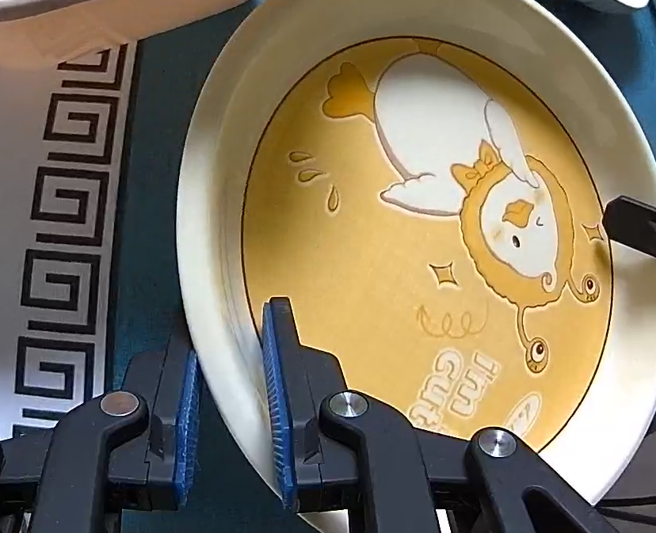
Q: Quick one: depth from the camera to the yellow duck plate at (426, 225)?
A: About 15.6 centimetres
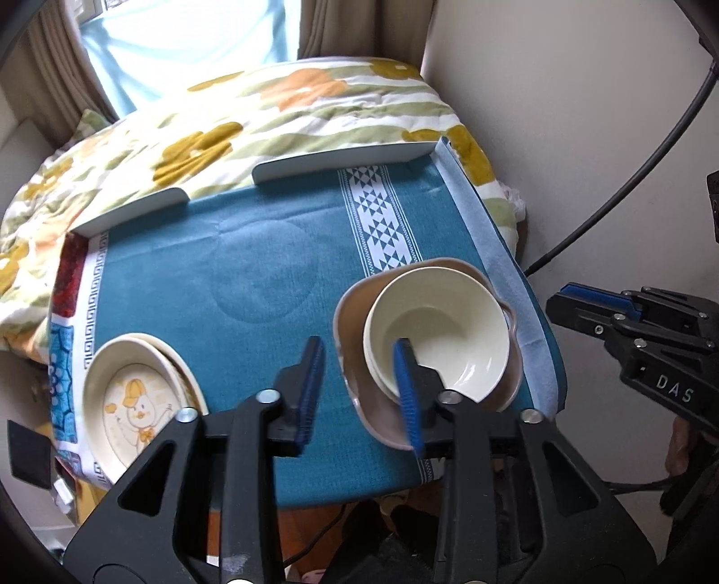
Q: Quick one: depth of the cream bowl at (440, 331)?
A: About 17.0 centimetres
